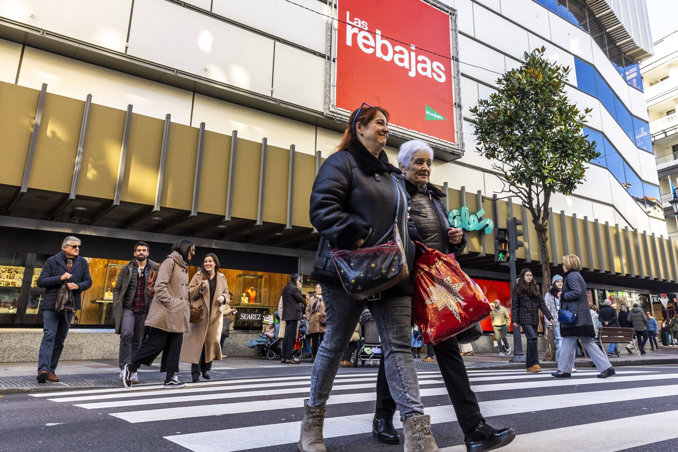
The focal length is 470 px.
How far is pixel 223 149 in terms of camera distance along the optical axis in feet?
39.5

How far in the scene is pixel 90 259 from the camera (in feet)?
38.9

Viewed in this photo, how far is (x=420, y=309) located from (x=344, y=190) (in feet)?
2.74

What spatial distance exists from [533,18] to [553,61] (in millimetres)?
2595

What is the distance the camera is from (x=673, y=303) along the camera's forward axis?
2930cm

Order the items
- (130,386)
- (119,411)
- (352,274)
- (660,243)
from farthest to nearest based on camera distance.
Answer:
(660,243) > (130,386) > (119,411) > (352,274)

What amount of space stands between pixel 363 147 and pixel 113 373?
6880 mm

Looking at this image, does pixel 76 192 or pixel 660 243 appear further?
pixel 660 243

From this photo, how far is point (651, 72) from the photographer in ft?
141

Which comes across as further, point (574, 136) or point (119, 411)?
point (574, 136)

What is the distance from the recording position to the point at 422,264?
9.32 feet

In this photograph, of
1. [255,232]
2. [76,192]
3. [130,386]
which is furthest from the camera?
[255,232]

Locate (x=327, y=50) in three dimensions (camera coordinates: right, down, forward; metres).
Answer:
(-0.36, -5.72, 15.33)

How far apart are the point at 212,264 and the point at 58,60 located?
8.20m

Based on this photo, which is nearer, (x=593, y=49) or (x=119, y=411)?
(x=119, y=411)

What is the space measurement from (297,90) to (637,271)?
18.5m

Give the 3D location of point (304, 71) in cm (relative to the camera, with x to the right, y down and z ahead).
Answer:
(-107, -484, 1474)

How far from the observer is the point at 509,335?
67.4ft

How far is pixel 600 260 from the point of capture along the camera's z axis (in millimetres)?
20761

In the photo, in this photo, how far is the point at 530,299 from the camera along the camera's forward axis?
30.4ft

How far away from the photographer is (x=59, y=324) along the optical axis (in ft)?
22.1

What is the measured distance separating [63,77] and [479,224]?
13.3 m

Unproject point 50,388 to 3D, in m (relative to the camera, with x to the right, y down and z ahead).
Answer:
(-3.59, 2.02, 5.87)
